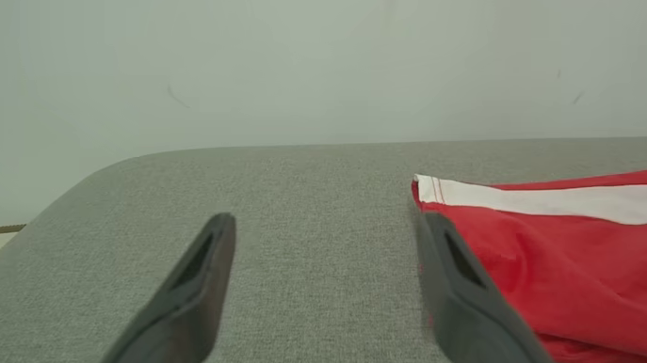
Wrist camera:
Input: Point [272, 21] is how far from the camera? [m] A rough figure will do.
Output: Around 0.59 metres
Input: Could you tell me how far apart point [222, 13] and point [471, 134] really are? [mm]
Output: Around 371 millimetres
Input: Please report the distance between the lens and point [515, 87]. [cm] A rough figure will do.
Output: Around 61 centimetres
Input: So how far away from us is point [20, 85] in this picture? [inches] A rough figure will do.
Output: Around 26 inches
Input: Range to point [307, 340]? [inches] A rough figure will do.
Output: Around 10 inches
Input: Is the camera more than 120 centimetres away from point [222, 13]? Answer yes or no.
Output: No
